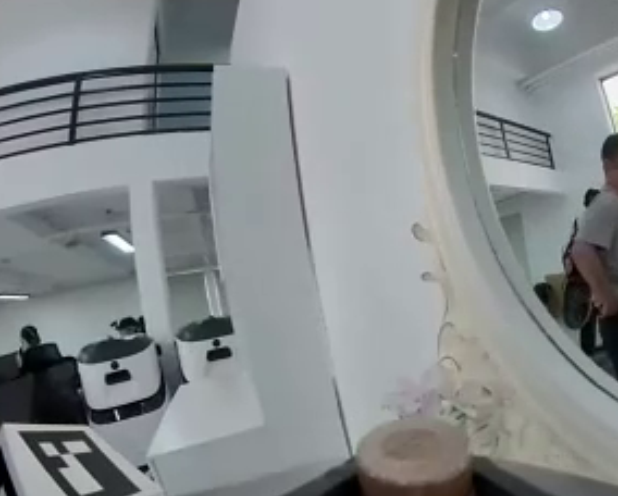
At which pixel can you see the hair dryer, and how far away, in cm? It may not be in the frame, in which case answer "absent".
absent
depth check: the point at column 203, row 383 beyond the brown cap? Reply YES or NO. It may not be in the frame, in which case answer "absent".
YES
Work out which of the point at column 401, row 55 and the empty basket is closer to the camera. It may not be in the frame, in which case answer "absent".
absent
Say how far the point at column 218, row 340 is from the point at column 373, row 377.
roughly 175.0 centimetres
